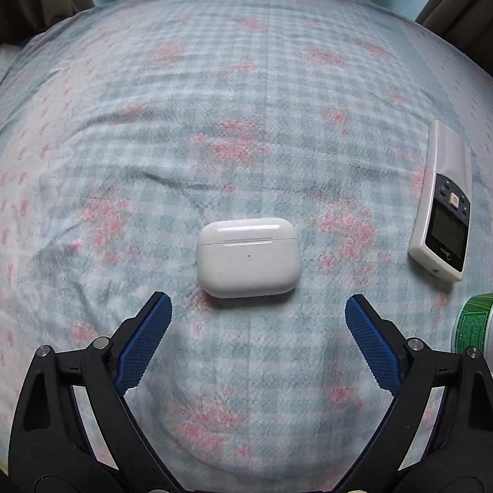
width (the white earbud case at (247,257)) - 5.7 cm
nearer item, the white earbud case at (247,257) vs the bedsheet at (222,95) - The white earbud case
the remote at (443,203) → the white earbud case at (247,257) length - 15.6 cm
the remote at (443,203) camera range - 14.2 cm
